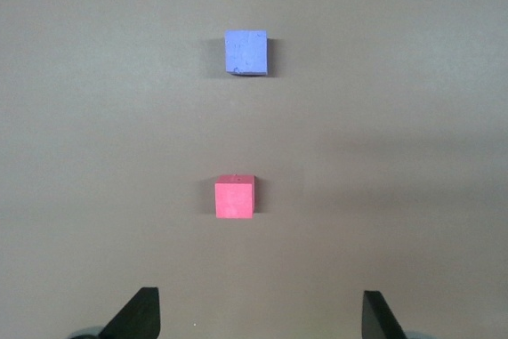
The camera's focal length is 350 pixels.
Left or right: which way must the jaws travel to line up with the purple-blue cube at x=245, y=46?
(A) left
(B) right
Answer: (A)
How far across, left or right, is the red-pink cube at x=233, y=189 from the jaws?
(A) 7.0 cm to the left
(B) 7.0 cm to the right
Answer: (A)
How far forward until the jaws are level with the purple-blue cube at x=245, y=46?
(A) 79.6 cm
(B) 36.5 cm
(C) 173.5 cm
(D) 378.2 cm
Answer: (B)
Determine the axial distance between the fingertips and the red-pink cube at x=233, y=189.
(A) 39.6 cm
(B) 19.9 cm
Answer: (A)
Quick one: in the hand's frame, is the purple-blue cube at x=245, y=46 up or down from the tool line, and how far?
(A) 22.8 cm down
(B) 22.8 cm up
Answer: (B)
